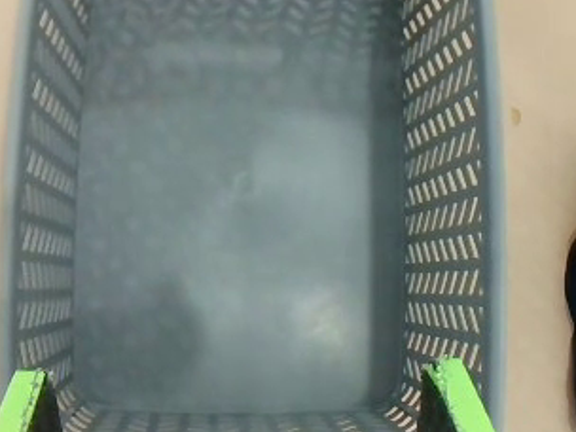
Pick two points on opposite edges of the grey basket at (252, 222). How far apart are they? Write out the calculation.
Actual size ~ 22.3 cm
Edges: (8, 167), (499, 167)
Size in pixels = 499 - 8 = 491 px
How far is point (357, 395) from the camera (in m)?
0.41
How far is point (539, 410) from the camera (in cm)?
42.7
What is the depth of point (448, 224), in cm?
35.9
